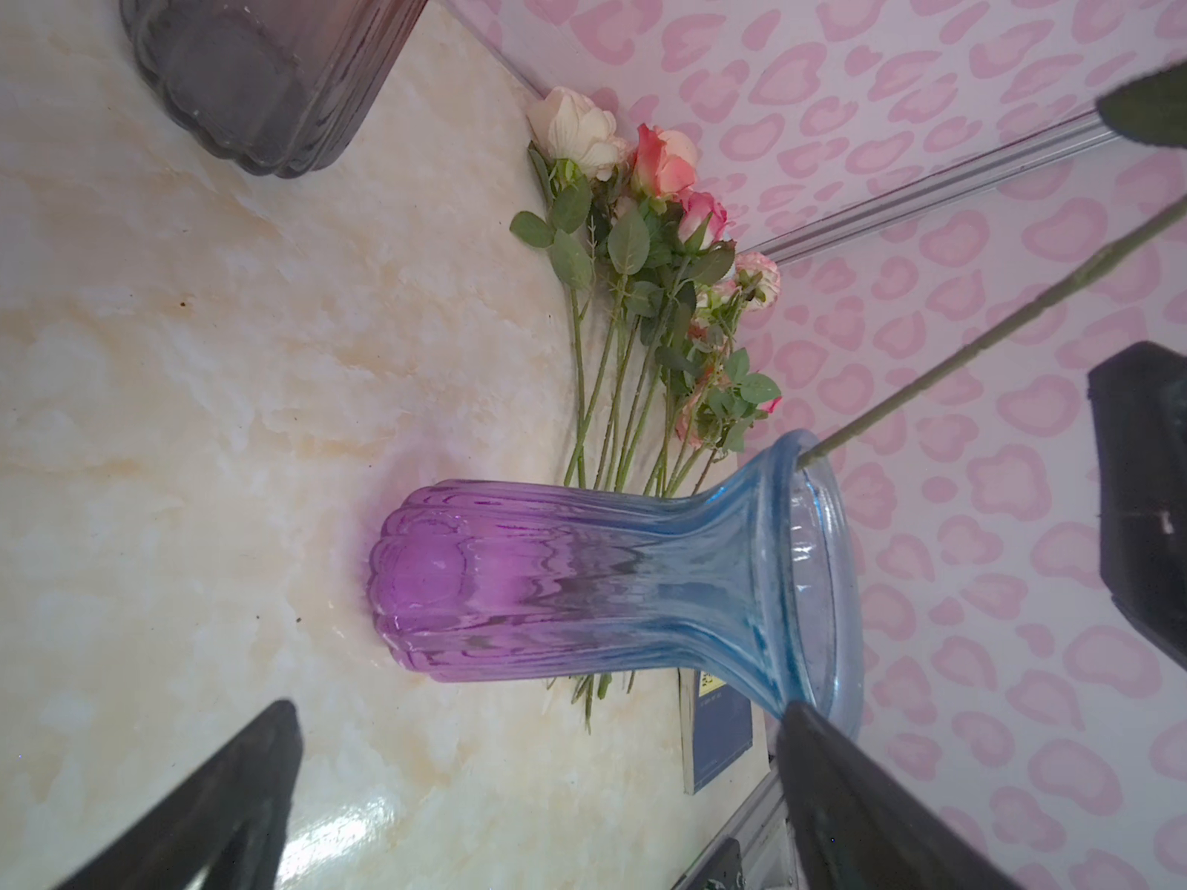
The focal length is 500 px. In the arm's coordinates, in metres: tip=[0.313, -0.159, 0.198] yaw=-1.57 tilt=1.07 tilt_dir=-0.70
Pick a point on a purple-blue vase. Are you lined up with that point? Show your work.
Purple-blue vase: at (525, 582)
Spot straight below the gripper: (187, 658)
Error right in the picture ≈ 0.086 m
Error up in the picture ≈ 0.027 m
Picture right, in the arm's axes = (cos(yaw), sin(yaw)) = (cos(-1.57), sin(-1.57)) = (0.001, -1.000)
Picture up, in the arm's axes = (-sin(yaw), cos(yaw)) = (1.000, 0.001)
Move = error right · picture right + error up · picture up = 0.086 · (0.001, -1.000) + 0.027 · (1.000, 0.001) = (0.027, -0.086) m
New position = tip + move = (0.313, -0.159) + (0.027, -0.086) = (0.340, -0.245) m
Length of the move = √(0.027² + (-0.086)²) = 0.090 m
Lined up (within 0.02 m)? 0.090 ≥ 0.02, so no
